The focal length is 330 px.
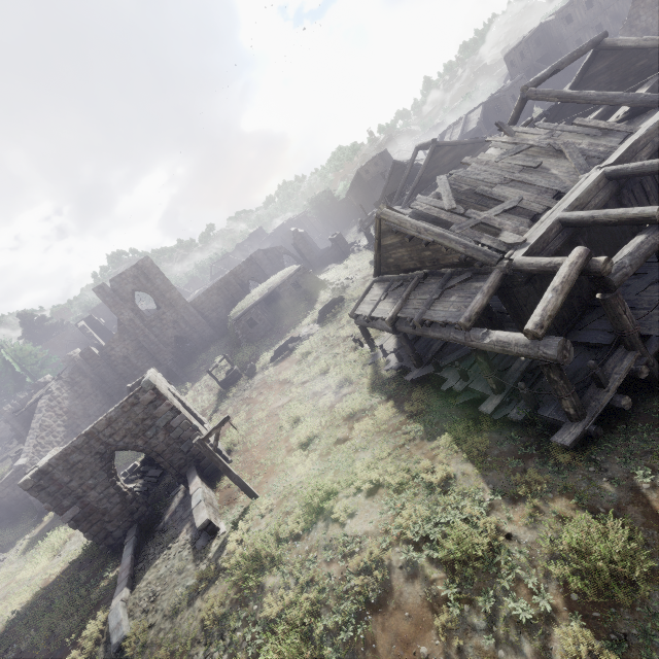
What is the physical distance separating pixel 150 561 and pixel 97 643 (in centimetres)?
245

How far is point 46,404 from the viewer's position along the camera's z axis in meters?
26.5

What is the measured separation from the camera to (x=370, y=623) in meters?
6.89

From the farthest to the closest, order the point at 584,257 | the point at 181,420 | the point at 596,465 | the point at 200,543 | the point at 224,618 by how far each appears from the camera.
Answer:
the point at 181,420, the point at 200,543, the point at 224,618, the point at 584,257, the point at 596,465

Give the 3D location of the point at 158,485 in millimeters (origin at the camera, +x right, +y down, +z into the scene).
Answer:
(-9723, 8847, 18688)

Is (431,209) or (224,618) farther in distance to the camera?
(431,209)

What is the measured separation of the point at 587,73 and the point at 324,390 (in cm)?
2111

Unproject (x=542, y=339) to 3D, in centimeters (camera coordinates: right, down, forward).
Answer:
(496, 23, 768)

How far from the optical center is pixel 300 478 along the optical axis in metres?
12.5

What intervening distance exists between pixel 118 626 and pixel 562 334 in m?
16.0

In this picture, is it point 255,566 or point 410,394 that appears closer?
point 255,566

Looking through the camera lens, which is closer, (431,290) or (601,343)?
(601,343)

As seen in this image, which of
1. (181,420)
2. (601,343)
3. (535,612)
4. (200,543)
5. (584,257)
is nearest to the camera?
(535,612)

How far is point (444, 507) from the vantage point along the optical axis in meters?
8.28

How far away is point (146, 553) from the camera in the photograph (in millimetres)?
12914

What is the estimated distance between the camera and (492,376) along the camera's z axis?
10.1m

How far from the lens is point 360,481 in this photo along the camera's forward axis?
1041 centimetres

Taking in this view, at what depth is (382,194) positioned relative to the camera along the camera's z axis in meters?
38.9

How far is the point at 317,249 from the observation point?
48.3 metres

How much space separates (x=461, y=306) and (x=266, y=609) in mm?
9987

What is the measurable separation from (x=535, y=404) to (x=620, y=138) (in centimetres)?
1016

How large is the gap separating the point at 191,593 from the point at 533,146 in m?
19.4

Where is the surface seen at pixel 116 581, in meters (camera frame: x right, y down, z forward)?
(-7.79, 9.22, 12.07)
